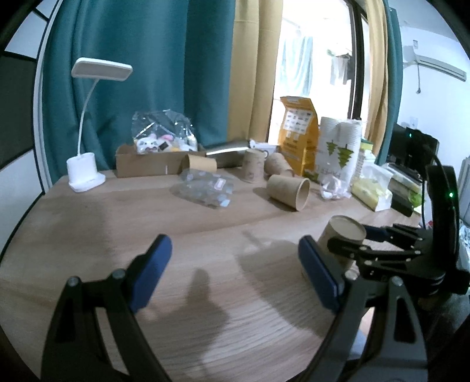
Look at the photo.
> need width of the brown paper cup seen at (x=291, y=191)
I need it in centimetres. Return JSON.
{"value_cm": 5.6}
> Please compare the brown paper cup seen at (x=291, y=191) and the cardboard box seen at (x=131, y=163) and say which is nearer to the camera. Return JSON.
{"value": "brown paper cup"}
